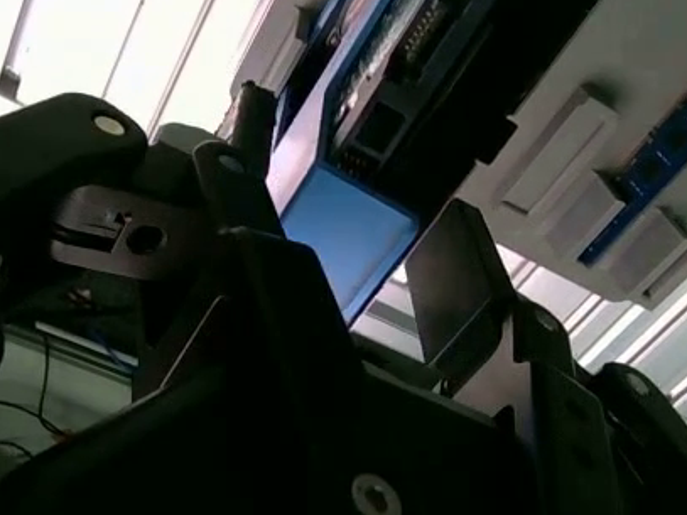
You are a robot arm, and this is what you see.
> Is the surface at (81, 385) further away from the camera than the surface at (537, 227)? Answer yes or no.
Yes
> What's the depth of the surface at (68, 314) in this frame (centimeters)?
The surface at (68, 314) sits about 113.0 cm away.
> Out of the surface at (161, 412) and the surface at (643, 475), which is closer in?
The surface at (161, 412) is nearer.
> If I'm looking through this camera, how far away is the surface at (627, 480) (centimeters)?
Roughly 10.9 cm.
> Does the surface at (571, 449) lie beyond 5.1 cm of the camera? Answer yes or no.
Yes
